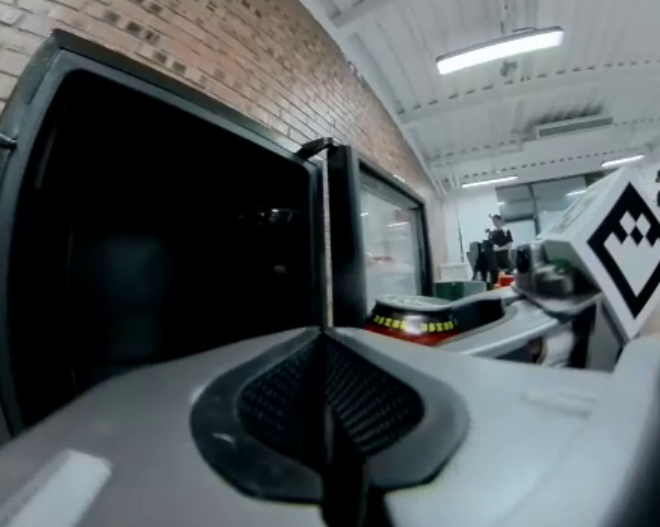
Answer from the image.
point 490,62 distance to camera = 1.62 meters
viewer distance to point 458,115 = 2.57 meters
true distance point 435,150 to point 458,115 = 0.97 meters
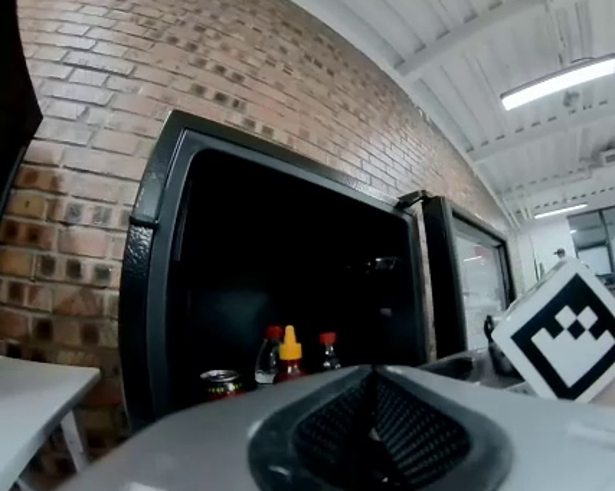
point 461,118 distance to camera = 1.94 meters
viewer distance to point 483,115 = 1.80 meters
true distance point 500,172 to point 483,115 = 1.32 meters
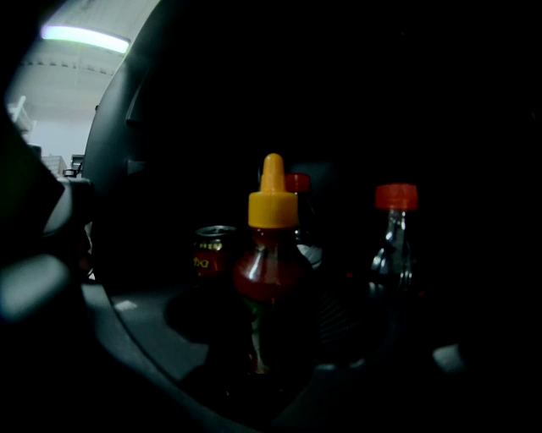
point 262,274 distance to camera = 0.07 meters
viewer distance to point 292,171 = 0.28 meters
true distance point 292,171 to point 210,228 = 0.21 meters
